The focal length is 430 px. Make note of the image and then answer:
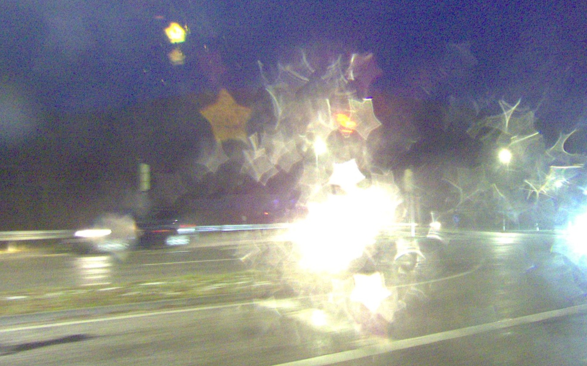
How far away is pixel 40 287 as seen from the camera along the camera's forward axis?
691cm

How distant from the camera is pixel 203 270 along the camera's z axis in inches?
380

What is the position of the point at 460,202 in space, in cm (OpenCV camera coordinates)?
(1118, 123, 2806)

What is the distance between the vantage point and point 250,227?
82.3ft

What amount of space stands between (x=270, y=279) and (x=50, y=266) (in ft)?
20.0

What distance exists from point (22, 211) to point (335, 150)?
16226 mm

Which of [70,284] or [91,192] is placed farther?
[91,192]

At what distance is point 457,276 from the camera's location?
8737 mm

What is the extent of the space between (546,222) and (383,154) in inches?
845

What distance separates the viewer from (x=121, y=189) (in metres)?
25.8

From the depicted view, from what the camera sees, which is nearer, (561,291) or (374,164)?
(561,291)

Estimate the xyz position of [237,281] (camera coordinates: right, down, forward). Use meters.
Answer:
(-0.99, 1.69, 7.58)

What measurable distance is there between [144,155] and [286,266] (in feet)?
41.6

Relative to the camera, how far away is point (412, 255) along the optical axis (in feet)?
40.4

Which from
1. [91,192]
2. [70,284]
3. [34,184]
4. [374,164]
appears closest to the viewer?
[70,284]

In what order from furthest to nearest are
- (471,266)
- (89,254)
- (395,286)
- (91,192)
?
(91,192), (89,254), (471,266), (395,286)

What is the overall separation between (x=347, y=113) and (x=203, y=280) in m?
4.52

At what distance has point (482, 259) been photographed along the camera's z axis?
1140 centimetres

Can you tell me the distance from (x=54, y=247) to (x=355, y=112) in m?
12.8

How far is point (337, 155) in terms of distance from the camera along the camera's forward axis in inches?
373

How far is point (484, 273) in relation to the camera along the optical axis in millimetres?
9175

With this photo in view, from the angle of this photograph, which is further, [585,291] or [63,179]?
[63,179]

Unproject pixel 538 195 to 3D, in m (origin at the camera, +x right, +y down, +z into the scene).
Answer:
(21.22, 1.07, 36.03)
